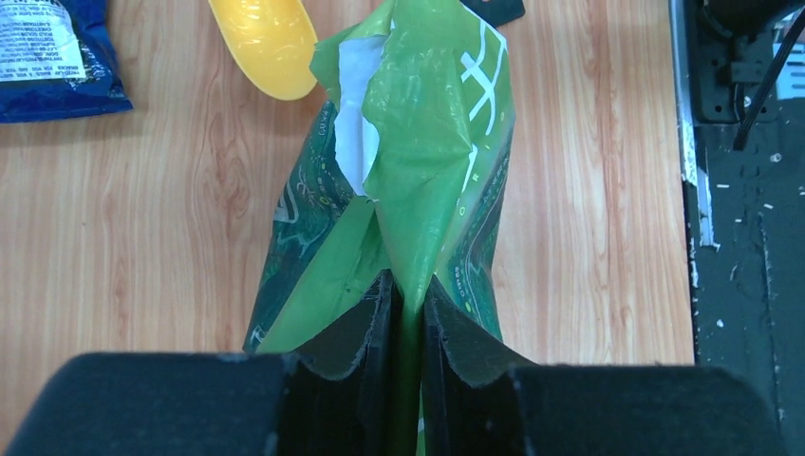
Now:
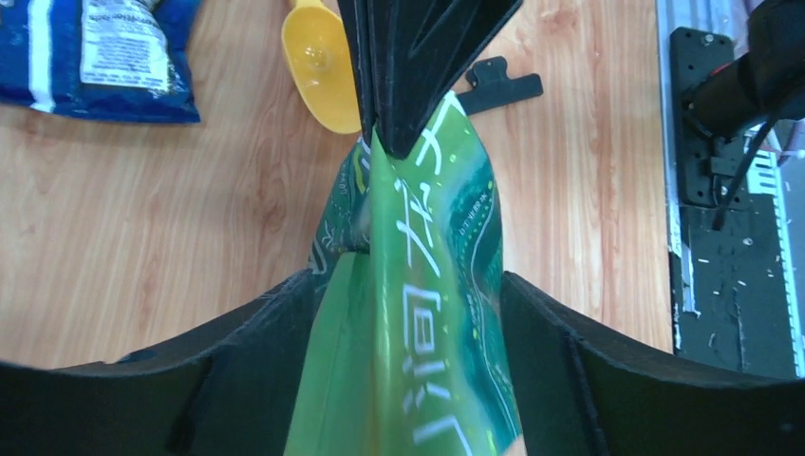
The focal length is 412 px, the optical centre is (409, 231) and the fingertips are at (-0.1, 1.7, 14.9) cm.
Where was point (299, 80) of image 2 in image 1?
[232, 42]
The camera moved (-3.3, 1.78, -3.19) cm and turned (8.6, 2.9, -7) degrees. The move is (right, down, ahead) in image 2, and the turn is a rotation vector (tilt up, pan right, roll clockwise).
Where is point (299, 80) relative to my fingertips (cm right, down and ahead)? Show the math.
In image 1: (232, 42)
Lens distortion: small
Corrected for the turn = (232, 42) rotated by (-8.6, -2.9, 7) degrees = (238, 89)
Shift in x = 238 − 299 = -61 px
Pixels from centre = 238 − 409 = -171 px
Depth = (focal length × move right − pixels from centre × move ahead) / shift = (412 × (-3.3) − (-171) × (-3.19)) / (-61) = (-1359.6 − 545.49) / (-61) = -1905.09 / (-61) = 31.2 cm
Right of the camera = (x − centre x) × depth / focal length = (299 − 409) × 31.2 / 412 = -8.3 cm
Down from the camera = (y − centre y) × depth / focal length = (80 − 231) × 31.2 / 412 = -11.4 cm
From the fingertips = (right, down, depth) − fingertips = (-8.3, -11.4, 31.2) − (-0.1, 1.7, 14.9) = (-8.2, -13.1, 16.3) cm
Between the fingers? no
